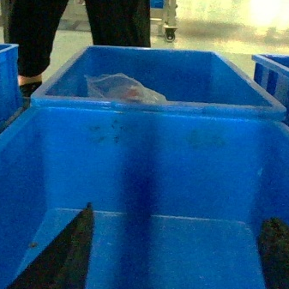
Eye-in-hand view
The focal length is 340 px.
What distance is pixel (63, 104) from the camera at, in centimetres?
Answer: 43.8
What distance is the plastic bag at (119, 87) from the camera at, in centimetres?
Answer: 69.3
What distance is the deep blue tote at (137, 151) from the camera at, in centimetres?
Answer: 45.4
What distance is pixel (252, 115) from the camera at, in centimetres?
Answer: 44.2
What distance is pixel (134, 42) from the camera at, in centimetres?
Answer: 109.8
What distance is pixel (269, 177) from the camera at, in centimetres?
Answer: 43.1
